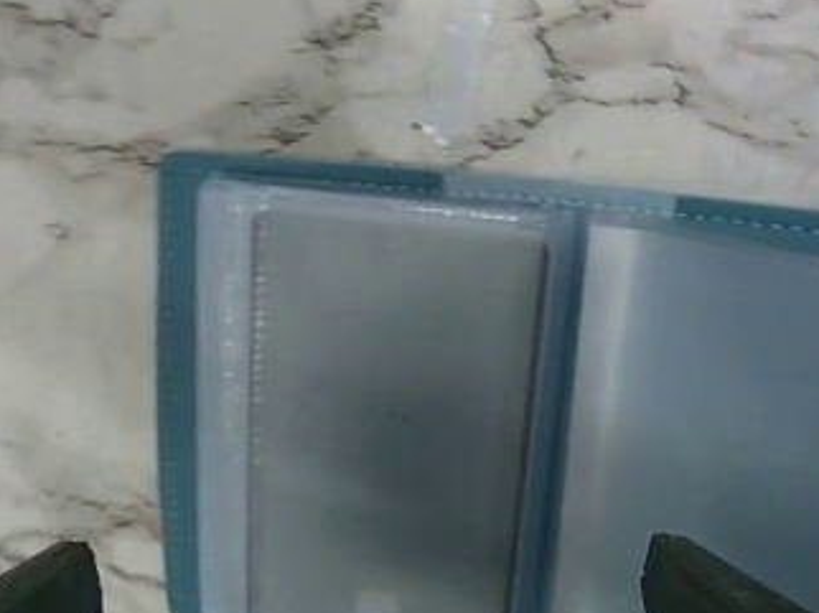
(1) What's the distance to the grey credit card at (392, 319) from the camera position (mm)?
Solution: approximately 174 mm
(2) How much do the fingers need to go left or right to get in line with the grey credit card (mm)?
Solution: right by 4 mm
